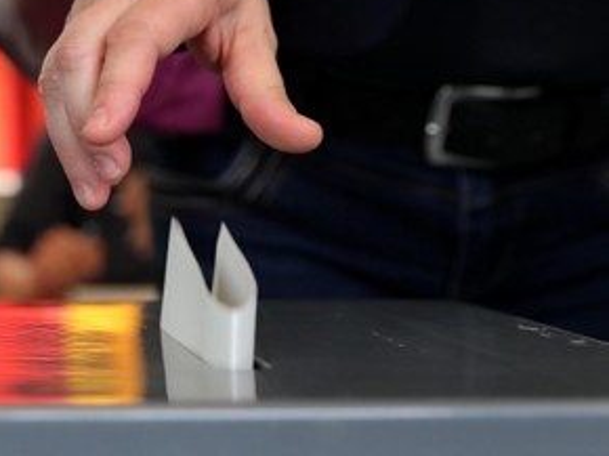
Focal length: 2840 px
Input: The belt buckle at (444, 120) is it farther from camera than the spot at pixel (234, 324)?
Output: yes
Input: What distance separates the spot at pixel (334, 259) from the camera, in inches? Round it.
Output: Roughly 63in from the viewpoint.
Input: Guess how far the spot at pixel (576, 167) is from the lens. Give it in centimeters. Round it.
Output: The camera is 160cm from the spot at pixel (576, 167).
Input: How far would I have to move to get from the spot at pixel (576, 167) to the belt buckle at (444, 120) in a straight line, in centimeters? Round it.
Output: Just about 9cm.
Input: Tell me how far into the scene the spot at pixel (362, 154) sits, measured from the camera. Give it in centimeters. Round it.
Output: Around 159cm.
